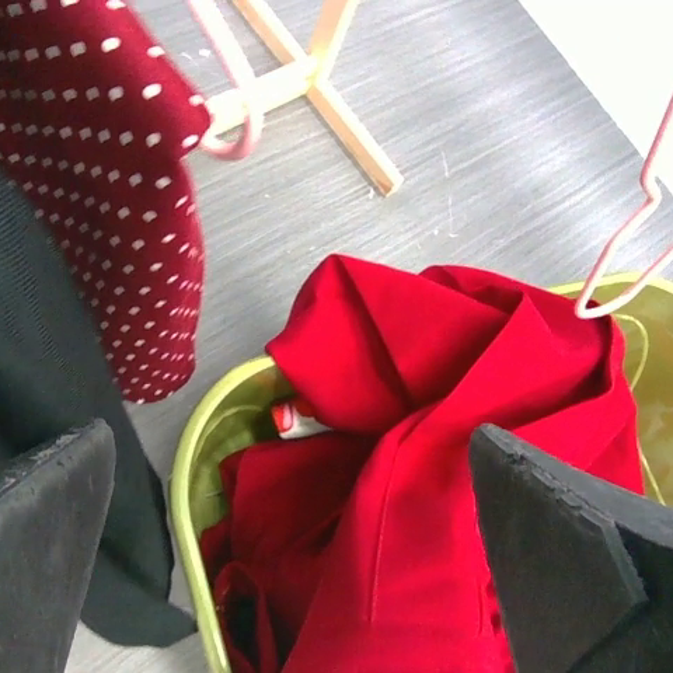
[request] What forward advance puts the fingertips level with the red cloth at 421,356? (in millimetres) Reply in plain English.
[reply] 113 mm from the fingertips.
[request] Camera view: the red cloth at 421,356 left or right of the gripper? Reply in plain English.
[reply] Right, I think.
